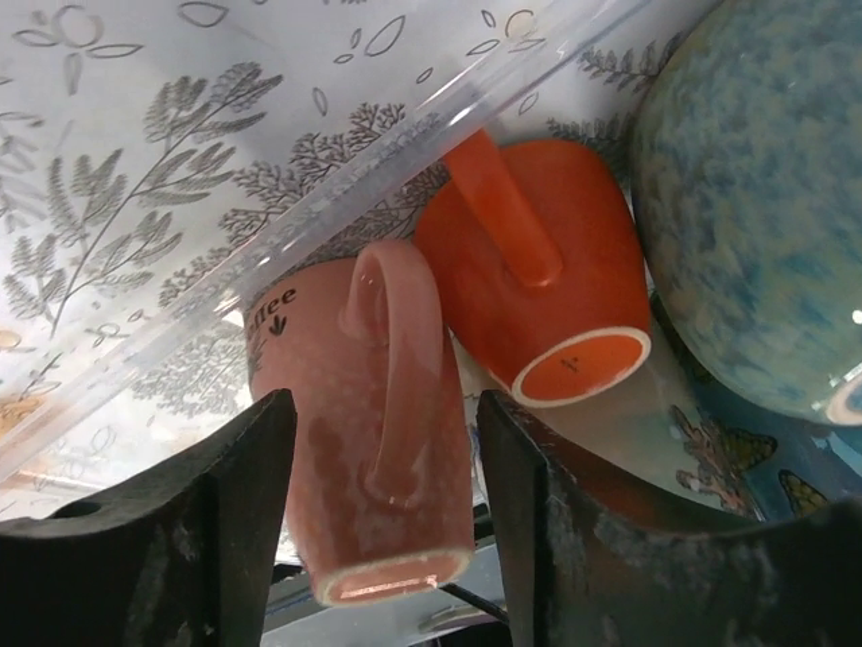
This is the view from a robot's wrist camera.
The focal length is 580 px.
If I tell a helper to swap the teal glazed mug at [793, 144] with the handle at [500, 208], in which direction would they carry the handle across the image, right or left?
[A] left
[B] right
[B]
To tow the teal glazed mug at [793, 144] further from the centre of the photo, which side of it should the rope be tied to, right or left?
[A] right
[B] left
[A]
